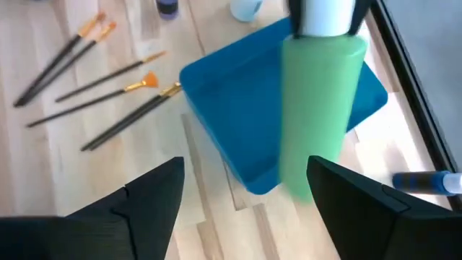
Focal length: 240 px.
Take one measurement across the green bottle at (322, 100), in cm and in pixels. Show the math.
Actual span ≈ 4.2 cm
Edges: (282, 99), (352, 101)
Apparent span = √((352 − 282)² + (101 − 99)²) = 70 px
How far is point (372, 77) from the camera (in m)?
0.348
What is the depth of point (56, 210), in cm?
29.5
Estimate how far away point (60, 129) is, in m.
0.315
